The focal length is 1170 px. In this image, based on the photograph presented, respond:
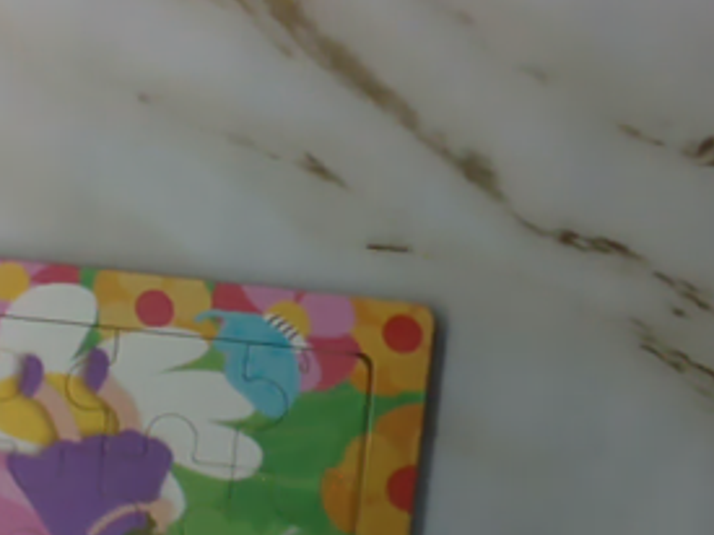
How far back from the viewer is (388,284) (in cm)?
27.5

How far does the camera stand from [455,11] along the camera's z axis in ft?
0.91

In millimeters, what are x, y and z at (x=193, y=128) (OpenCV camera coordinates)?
(-38, -33, 275)

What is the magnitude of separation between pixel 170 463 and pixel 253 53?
0.321 ft

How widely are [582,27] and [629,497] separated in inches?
4.27

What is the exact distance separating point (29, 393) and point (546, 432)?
120 mm

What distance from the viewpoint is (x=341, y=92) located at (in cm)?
27.7

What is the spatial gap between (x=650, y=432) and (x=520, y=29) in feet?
0.32

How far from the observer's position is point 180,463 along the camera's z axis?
0.27m

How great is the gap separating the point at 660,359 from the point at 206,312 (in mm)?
105

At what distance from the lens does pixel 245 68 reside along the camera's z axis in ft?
0.91

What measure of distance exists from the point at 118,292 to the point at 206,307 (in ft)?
0.07

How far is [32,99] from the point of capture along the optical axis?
0.27 metres

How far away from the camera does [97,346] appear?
10.57 inches

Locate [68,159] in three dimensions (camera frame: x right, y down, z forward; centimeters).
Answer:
(-6.8, -2.6, 27.4)

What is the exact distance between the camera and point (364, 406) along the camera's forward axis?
27.1 centimetres

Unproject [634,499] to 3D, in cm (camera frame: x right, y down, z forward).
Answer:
(6.3, 5.3, 27.4)

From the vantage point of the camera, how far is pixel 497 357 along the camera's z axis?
0.28 m
